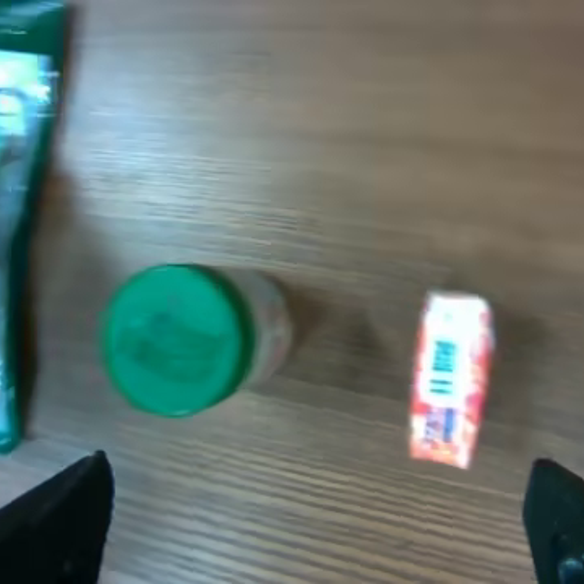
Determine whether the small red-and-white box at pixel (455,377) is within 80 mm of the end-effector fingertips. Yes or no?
no

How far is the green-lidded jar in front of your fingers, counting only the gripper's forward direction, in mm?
120 mm

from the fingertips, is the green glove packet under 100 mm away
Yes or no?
no

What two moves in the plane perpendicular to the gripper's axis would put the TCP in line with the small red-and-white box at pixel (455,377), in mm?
right 58 mm; down 56 mm

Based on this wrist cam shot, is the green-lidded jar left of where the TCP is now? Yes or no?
yes

